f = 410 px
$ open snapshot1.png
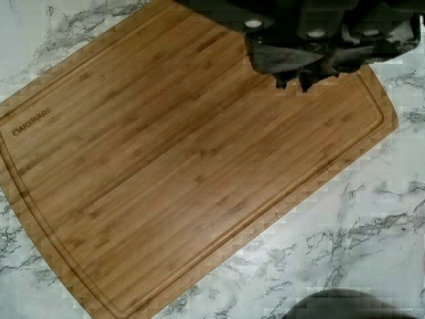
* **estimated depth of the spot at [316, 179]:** 45.8 centimetres
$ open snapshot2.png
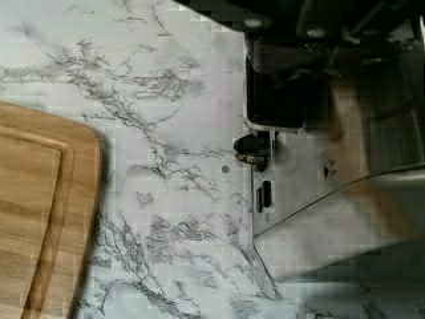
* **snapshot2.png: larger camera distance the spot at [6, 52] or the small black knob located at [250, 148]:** the spot at [6, 52]
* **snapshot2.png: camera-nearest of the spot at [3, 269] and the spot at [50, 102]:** the spot at [3, 269]
